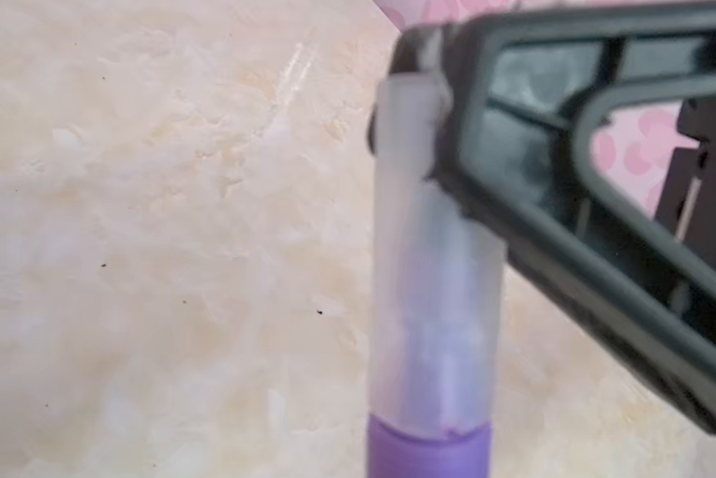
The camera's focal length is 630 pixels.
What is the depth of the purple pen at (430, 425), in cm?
7.2
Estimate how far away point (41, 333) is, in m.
0.305
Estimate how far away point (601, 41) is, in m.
0.064
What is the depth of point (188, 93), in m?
0.475
